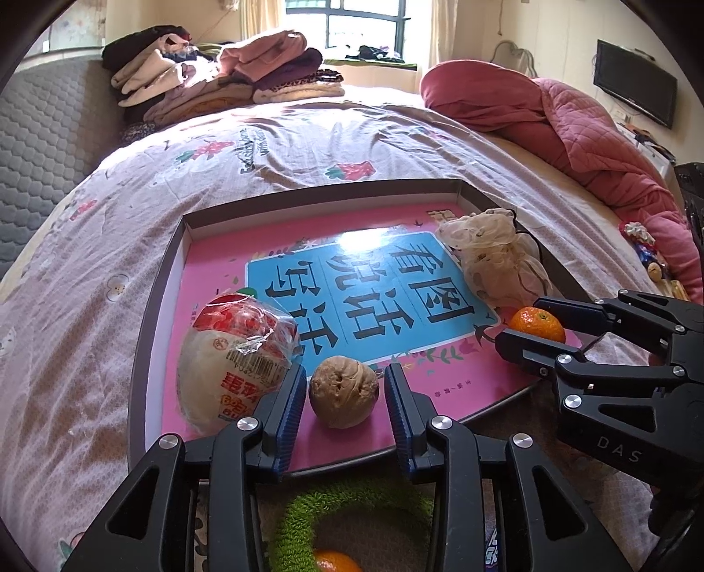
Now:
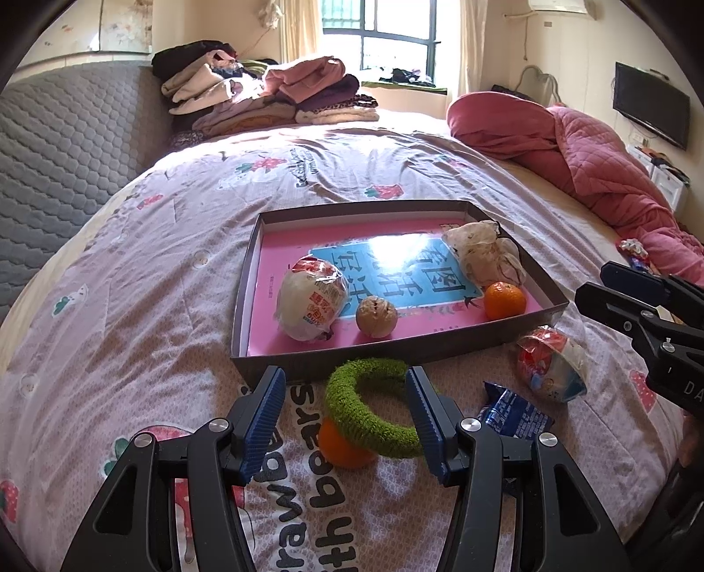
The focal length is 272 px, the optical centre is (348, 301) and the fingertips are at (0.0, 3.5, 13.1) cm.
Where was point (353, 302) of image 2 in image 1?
[308, 354]
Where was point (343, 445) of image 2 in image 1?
out of view
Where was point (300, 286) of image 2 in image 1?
[203, 362]
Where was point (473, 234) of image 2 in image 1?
[484, 231]
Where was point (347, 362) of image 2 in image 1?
[297, 499]
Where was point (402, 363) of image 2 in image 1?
[391, 487]
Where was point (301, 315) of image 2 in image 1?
[214, 411]
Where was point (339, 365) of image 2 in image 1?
[284, 506]
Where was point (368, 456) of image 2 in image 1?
out of view
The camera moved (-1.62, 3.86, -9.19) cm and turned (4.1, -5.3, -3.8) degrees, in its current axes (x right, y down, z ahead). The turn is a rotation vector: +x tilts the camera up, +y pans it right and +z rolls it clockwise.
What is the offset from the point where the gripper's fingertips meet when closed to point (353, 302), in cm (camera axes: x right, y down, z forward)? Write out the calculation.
Same point in image 1: (308, 354)
Lens distortion: small
Without the rotation = (308, 354) rotated by (-4.1, 5.3, 3.8) degrees = (329, 372)
Parallax in y = 372 - 302 = 70 px
Pixels from centre = 372 - 301 = 71 px
Depth = (focal length * move down - pixels from centre * move ahead) / parallax = (272 * 3.86 - 71 * (-9.19)) / 70 = (1049.92 - (-652.49)) / 70 = 1702.41 / 70 = 24.3 cm
Right of the camera = (x - centre x) * depth / focal length = (353 - 348) * 24.3 / 272 = 0.4 cm
Down from the camera = (y - centre y) * depth / focal length = (302 - 301) * 24.3 / 272 = 0.1 cm
Offset = (right, down, depth) - fingertips = (0.4, 0.1, 24.3) - (0.0, 3.5, 13.1) = (0.4, -3.4, 11.2) cm
Between the fingers? no
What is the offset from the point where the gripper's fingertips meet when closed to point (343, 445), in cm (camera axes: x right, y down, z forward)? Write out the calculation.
Same point in image 1: out of view, so can't triangulate
Estimated depth ≈ 13.3 cm
Right of the camera ≈ -0.2 cm
Down from the camera ≈ 7.8 cm
Offset = (right, down, depth) - fingertips = (-0.2, 7.8, 13.3) - (0.0, 3.5, 13.1) = (-0.2, 4.3, 0.2) cm
Between the fingers? no
